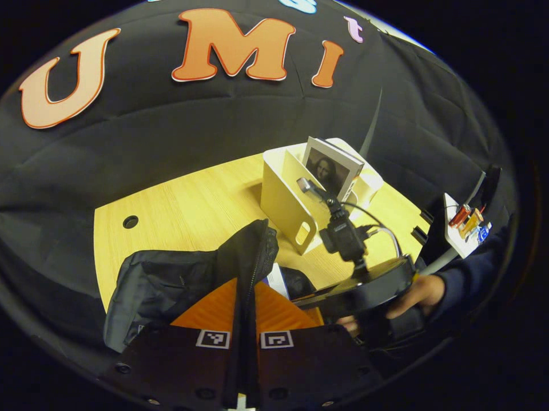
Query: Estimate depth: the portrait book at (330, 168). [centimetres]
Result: 46.7
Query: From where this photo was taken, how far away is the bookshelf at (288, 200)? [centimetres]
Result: 43.5
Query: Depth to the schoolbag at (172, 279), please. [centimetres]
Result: 28.6
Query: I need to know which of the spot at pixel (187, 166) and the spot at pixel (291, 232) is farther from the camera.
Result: spot at pixel (187, 166)
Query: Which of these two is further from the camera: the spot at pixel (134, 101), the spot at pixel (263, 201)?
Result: spot at pixel (263, 201)
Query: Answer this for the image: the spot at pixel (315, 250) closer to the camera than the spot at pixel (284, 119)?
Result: Yes
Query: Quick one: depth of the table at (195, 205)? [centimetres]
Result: 54.3
